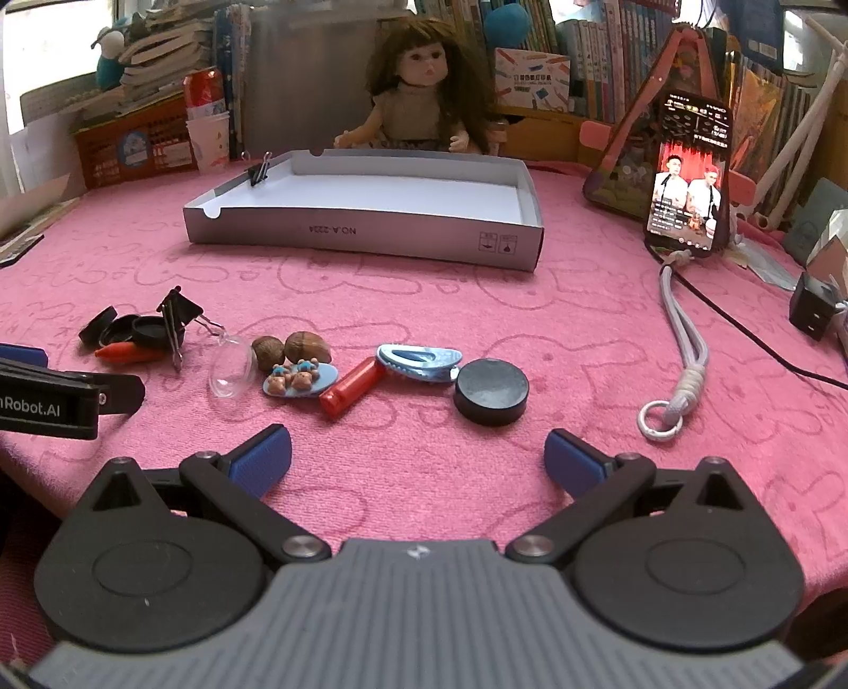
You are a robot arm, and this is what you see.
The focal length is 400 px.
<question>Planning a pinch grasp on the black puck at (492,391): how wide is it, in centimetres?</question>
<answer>Best guess: 3.2 cm.</answer>
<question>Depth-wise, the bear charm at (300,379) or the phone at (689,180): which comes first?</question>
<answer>The bear charm, I think.</answer>
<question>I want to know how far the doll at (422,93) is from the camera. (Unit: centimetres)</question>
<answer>Roughly 46.1 cm.</answer>
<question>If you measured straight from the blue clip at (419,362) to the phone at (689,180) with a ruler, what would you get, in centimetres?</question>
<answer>I'd say 33.8 cm.</answer>
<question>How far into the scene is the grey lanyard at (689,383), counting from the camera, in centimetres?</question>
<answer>It's roughly 16.9 cm from the lens.</answer>
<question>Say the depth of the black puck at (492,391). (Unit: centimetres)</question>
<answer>It's 17.0 cm away.</answer>
